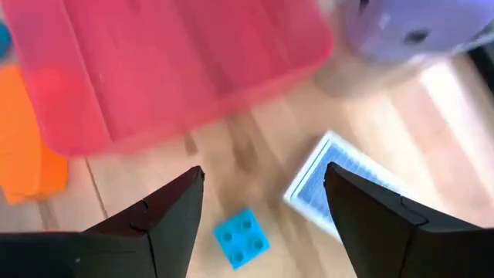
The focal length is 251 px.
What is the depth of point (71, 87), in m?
0.187
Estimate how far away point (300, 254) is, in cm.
20.1
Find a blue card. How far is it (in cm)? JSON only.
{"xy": [315, 186], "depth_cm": 19.2}
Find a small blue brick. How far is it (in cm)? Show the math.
Position in the image: (241, 238)
Endpoints: (229, 219), (254, 259)
Size in the image = √((254 - 229)² + (259 - 219)²) = 47 px
True size ≈ 3.3 cm
Distance = focal length × true size / size in the image = 251 × 3.3 / 47 = 17.6 cm
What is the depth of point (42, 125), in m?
0.140
